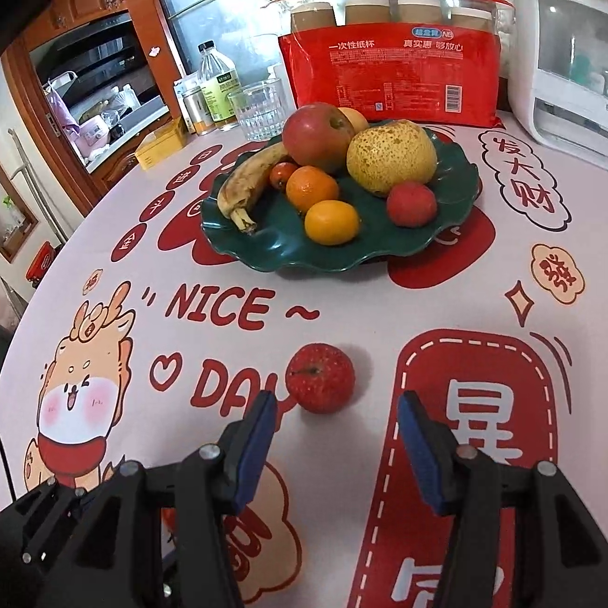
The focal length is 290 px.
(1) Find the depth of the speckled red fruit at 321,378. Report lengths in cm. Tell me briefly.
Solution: Somewhere near 12.0 centimeters.
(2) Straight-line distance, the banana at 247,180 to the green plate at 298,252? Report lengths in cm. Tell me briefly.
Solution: Just about 9.0 centimeters.
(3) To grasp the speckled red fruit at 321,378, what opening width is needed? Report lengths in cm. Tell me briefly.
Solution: Best guess: 3.1 centimeters.
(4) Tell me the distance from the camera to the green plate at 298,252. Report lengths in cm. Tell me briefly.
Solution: 18.0 centimeters, roughly.
